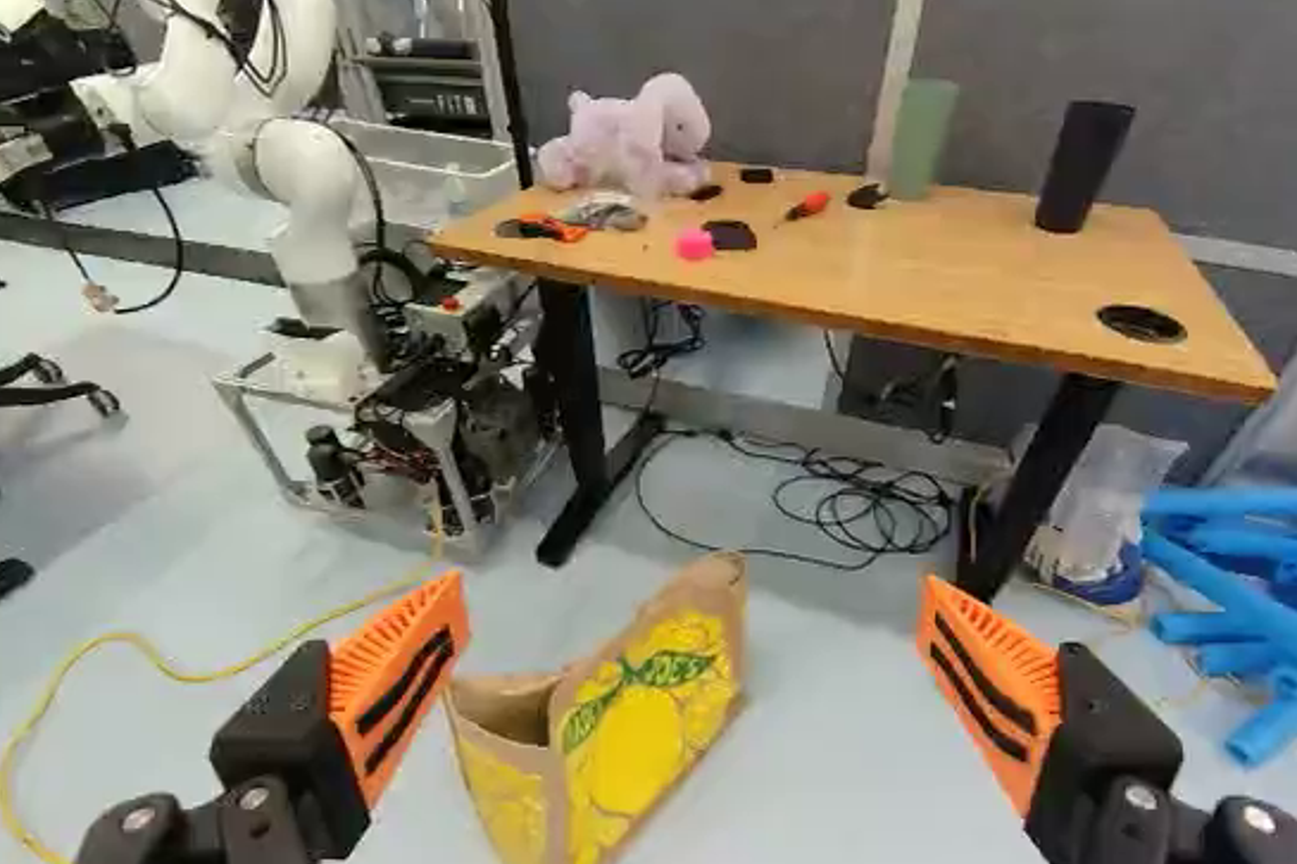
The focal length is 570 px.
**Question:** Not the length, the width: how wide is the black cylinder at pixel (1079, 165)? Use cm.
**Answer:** 7.9

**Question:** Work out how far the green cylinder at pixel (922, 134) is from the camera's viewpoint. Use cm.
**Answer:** 91.8

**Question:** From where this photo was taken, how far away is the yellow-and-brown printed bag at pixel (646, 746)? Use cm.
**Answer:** 87.3

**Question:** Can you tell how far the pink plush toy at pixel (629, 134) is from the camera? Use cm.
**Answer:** 91.2

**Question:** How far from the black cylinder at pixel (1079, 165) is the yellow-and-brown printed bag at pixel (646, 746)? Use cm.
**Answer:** 107.3

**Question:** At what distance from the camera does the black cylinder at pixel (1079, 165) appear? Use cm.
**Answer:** 81.4

